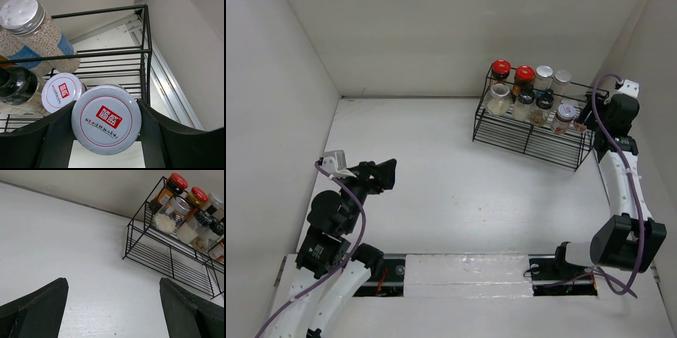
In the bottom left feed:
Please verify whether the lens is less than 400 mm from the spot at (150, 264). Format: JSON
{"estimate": false}
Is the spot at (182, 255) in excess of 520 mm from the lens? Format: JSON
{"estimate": true}
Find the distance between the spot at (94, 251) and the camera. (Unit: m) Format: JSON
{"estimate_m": 0.615}
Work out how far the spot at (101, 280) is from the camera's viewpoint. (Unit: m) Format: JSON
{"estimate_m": 0.555}
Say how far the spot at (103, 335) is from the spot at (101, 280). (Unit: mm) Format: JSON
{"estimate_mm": 157}
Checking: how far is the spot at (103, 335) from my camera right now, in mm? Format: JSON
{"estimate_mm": 456}
